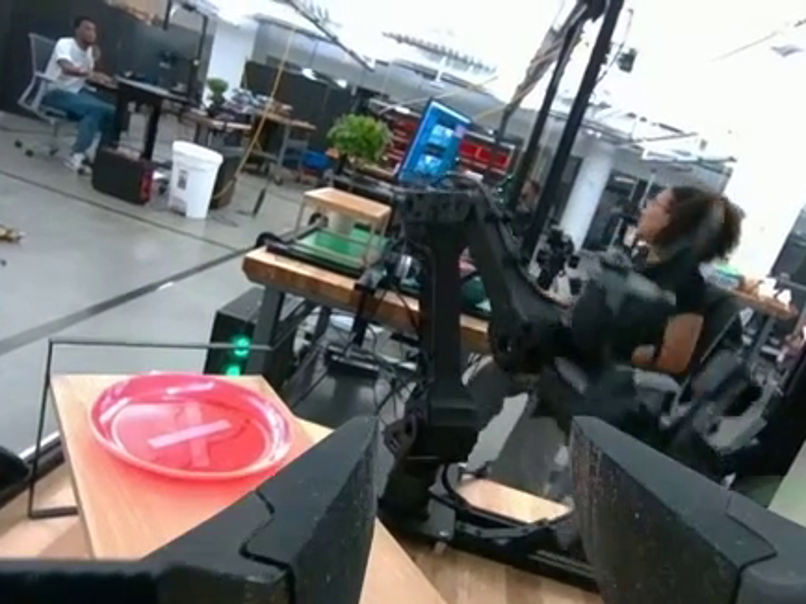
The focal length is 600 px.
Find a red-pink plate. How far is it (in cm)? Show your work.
Position in the image: (190, 426)
Opposite edges: (91, 426), (290, 426)
Apparent span = 290 - 91 = 199 px
Real span ~ 15.4 cm
Depth = focal length * real span / apparent span = 600 * 15.4 / 199 = 46.4 cm
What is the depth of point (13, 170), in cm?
502.7
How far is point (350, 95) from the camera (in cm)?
519.1
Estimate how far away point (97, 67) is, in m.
5.095
